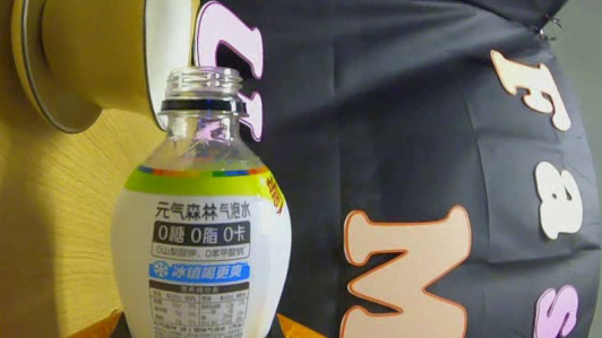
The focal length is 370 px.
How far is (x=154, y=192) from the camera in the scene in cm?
10.1

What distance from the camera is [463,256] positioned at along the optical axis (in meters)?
0.79

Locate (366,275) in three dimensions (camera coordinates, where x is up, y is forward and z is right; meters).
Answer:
(-0.258, 0.756, 0.152)

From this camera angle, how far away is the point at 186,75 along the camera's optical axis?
0.12 m

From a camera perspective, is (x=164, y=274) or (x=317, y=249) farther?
(x=317, y=249)

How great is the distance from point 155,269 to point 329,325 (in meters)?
0.71

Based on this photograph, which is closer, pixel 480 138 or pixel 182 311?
pixel 182 311

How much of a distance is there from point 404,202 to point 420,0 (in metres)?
0.73

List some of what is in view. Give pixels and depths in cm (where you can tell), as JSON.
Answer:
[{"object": "teacup", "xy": [105, 27], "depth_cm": 8.7}, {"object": "uncapped water bottle", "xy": [201, 259]}]

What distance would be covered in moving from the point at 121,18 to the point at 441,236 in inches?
33.10

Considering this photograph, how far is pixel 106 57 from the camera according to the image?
3.60 inches

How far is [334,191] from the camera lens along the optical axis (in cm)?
85.5

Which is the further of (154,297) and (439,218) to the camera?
(439,218)

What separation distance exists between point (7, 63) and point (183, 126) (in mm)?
69

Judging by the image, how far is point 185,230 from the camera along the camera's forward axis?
98 mm

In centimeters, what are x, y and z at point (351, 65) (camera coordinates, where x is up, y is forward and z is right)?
(33.4, 100.7, 15.8)

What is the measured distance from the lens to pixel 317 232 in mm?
804

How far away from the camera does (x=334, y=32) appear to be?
1.00 m
